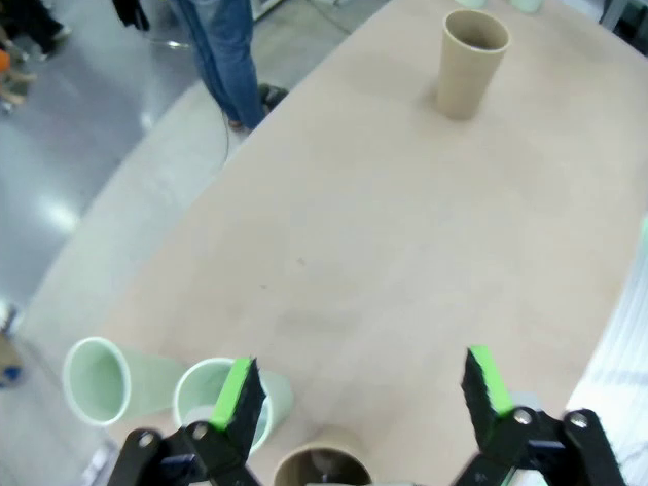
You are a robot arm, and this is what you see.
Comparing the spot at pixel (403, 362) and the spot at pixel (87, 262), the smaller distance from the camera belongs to the spot at pixel (403, 362).
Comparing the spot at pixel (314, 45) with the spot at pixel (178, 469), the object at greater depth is the spot at pixel (314, 45).
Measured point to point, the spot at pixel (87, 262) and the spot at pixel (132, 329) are 1332 millimeters apart.
